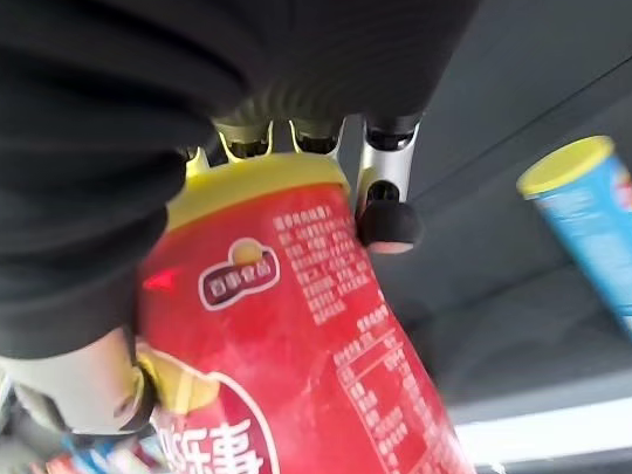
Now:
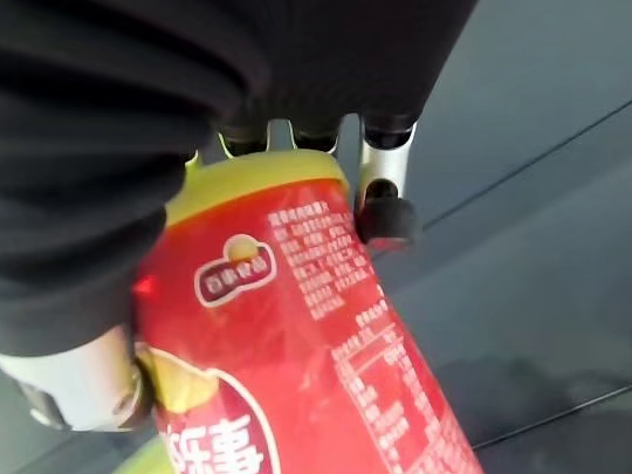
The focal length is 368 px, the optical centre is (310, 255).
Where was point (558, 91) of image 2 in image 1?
[561, 92]
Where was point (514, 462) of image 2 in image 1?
[523, 313]
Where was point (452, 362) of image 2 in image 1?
[491, 257]
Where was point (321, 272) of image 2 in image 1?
moved
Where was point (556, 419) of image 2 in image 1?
[557, 290]
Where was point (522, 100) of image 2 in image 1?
[537, 98]
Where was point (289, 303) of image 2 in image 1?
moved
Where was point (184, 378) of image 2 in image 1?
moved
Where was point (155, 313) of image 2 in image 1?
moved
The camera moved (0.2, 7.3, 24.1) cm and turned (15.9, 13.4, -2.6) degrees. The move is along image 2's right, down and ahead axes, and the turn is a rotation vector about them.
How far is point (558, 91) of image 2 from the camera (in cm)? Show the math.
In image 1: (561, 92)
Lens distortion: small
Corrected for the turn = (561, 92) rotated by (-15.9, -13.4, 2.6) degrees = (442, 222)
Parallax in y = 222 - 91 = 131 px
Pixels from centre = 222 - 255 = -33 px
Depth = (focal length × move down - pixels from centre × move ahead) / parallax = (368 × 7.3 - (-33) × 24.1) / 131 = (2686.4 - (-795.3)) / 131 = 3481.7 / 131 = 26.6 cm
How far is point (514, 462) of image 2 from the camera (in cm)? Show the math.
In image 1: (523, 313)
Lens distortion: small
Corrected for the turn = (523, 313) rotated by (-15.9, -13.4, 2.6) degrees = (428, 422)
Parallax in x = 428 - 514 = -86 px
Pixels from centre = 428 - 310 = 118 px
Depth = (focal length × move right - pixels from centre × move ahead) / parallax = (368 × 0.2 - 118 × 24.1) / (-86) = (73.6 - 2843.8) / (-86) = -2770.2 / (-86) = 32.2 cm
